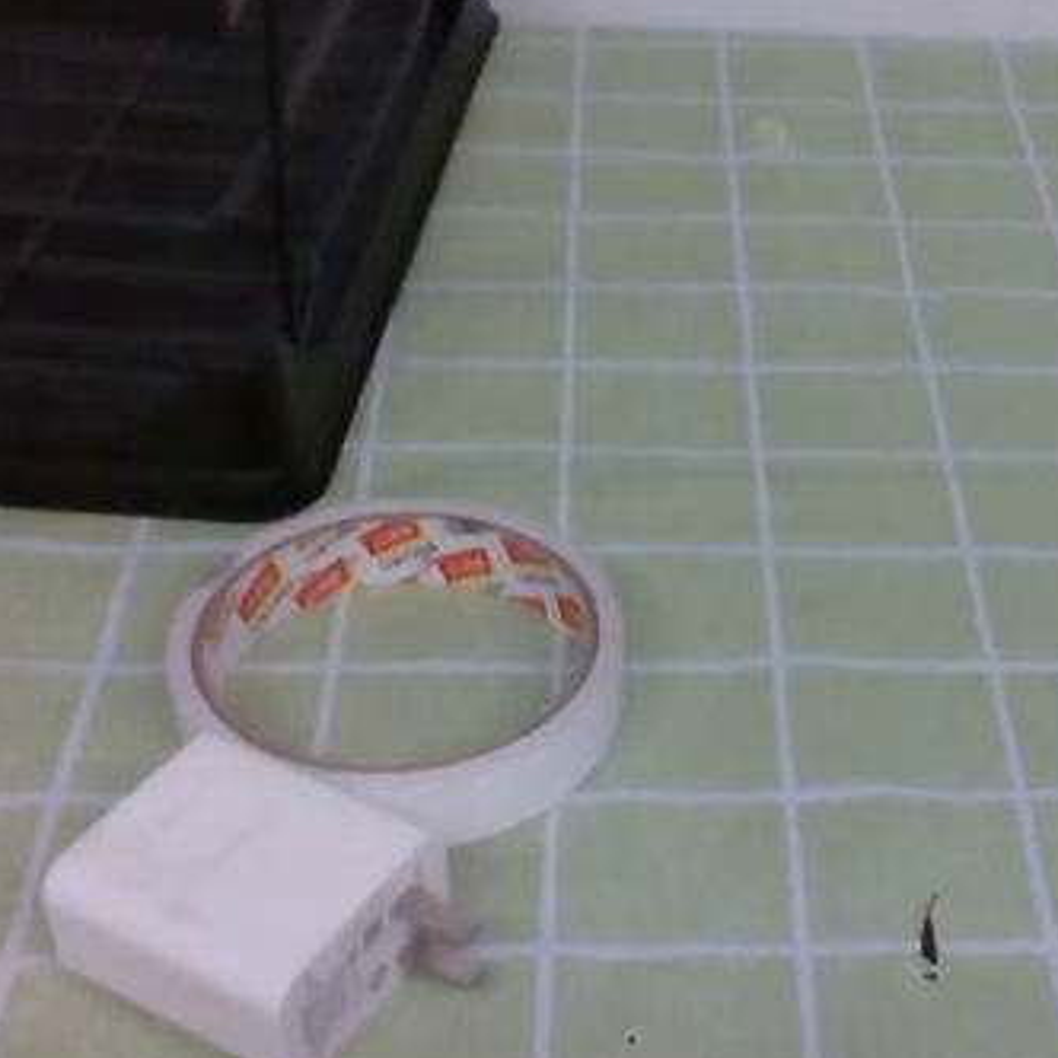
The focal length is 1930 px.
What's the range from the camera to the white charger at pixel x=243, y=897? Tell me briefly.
Along the camera's viewing axis, the white charger at pixel x=243, y=897 is 34.1 cm out.
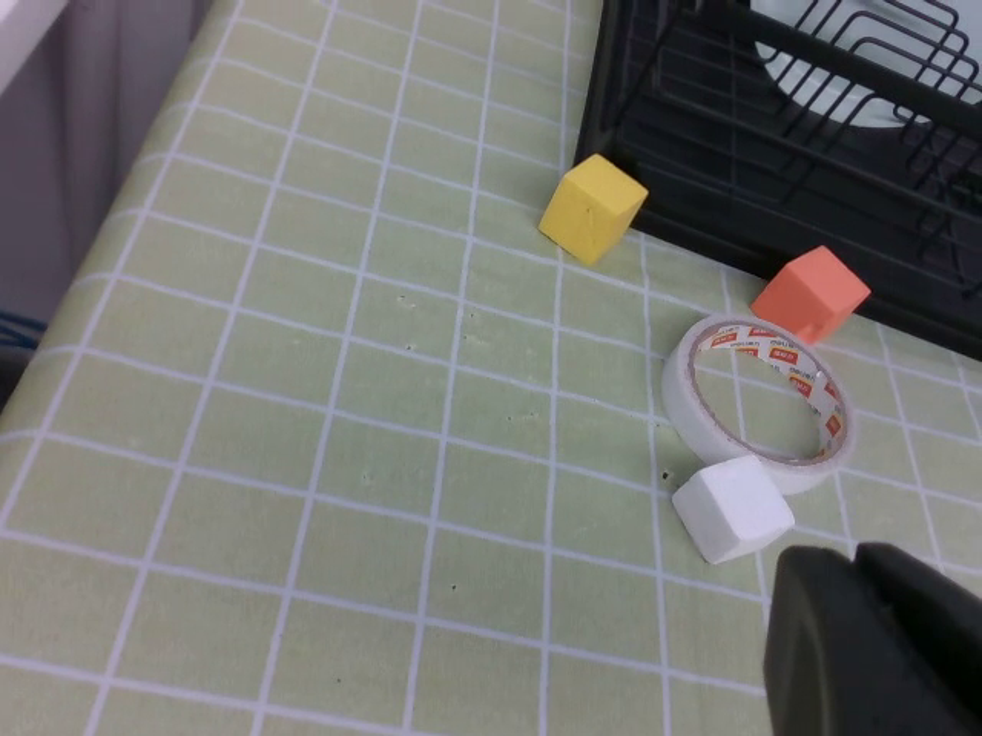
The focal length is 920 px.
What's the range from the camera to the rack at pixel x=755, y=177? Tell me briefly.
Along the camera's viewing axis, the rack at pixel x=755, y=177 is 55.6 cm out.
